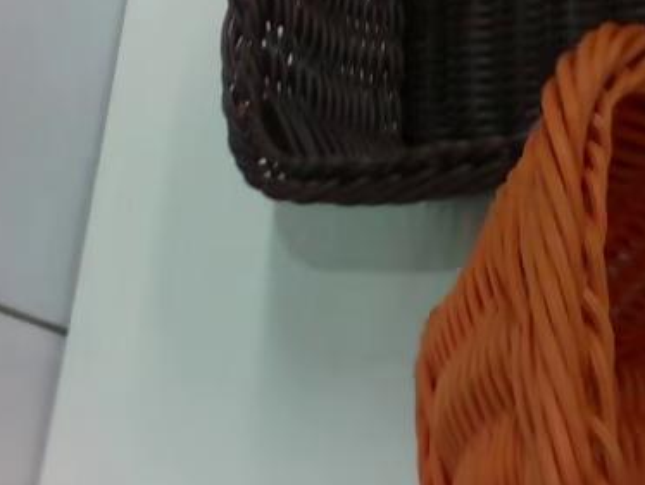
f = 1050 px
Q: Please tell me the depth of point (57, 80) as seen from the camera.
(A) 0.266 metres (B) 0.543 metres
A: (B) 0.543 metres
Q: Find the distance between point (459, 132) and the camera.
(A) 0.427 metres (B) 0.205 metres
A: (A) 0.427 metres
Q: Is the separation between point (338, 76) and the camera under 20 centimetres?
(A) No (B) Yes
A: (A) No
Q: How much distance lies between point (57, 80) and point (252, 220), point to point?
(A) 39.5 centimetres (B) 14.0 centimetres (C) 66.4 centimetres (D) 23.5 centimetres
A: (B) 14.0 centimetres
